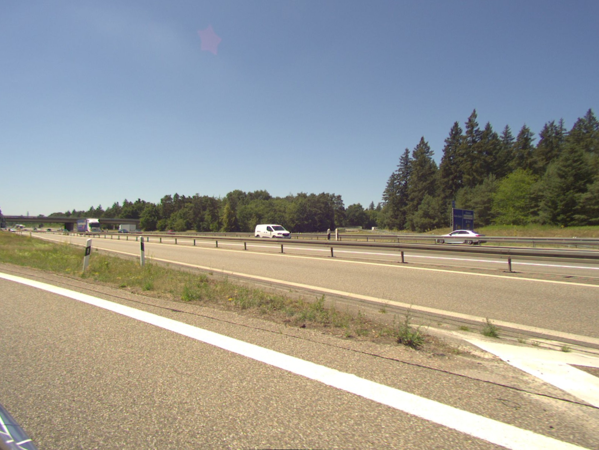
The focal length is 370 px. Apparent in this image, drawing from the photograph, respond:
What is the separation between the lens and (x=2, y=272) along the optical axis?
10829mm

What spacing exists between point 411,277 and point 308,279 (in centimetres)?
289

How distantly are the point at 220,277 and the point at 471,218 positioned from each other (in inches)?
2587

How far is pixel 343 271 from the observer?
39.1ft

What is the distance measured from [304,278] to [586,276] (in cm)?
860

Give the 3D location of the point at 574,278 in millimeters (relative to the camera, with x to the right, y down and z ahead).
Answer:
(7708, 1455, 10724)

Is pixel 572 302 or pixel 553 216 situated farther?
pixel 553 216

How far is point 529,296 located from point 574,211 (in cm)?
8383

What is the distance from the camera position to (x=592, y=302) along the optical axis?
6.98 meters

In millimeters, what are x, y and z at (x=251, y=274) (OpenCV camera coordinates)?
(-1450, 1452, 11268)

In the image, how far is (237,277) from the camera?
10763 mm

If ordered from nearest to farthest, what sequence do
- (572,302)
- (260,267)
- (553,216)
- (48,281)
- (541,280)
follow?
(572,302) → (48,281) → (541,280) → (260,267) → (553,216)

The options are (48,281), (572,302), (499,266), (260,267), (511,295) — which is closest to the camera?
(572,302)

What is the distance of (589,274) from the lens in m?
12.3

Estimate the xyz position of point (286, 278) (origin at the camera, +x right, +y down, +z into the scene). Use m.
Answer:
(-0.37, 1.44, 10.39)

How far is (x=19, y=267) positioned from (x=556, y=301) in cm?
1512

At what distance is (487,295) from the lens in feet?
25.6

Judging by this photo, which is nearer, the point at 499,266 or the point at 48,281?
the point at 48,281

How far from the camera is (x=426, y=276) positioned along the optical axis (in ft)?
34.8

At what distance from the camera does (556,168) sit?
7757cm

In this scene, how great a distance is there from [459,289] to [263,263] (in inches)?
317

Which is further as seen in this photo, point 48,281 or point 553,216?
point 553,216

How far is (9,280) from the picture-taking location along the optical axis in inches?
366
